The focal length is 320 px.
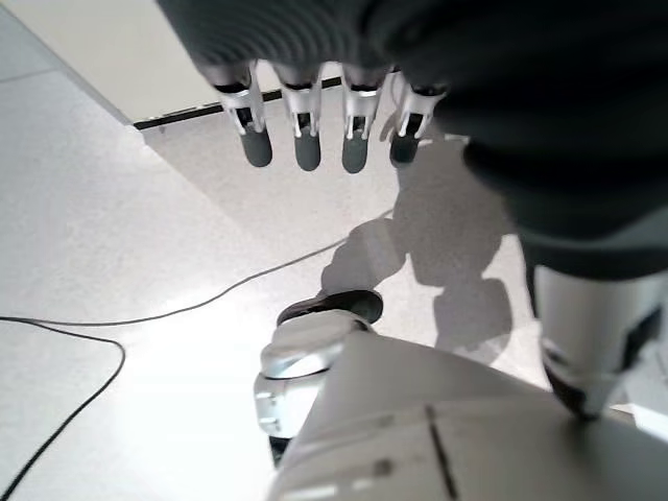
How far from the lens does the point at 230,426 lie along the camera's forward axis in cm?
57.9

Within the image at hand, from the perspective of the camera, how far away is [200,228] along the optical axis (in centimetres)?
62.3

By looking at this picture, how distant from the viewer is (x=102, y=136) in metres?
0.628

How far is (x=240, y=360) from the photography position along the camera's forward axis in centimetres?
59.7

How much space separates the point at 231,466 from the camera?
0.569 metres

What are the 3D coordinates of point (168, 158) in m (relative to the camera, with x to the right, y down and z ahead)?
(-0.315, -0.232, 0.635)

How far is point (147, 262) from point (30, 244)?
0.679 ft

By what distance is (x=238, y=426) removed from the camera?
1.904 feet

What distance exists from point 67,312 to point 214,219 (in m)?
0.305

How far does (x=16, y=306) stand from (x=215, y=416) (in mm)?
404

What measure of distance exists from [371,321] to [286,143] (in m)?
0.405

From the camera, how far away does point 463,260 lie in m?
0.661

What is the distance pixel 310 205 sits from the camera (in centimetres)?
65.4

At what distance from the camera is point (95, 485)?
1.796 ft

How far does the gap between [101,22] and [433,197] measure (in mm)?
600

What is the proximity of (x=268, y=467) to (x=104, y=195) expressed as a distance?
1.926 feet

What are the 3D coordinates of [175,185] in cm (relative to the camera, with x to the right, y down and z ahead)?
(-29.9, -17.8, 62.9)

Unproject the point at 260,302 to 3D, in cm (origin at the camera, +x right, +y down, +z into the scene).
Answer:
(-13.2, 5.0, 61.5)
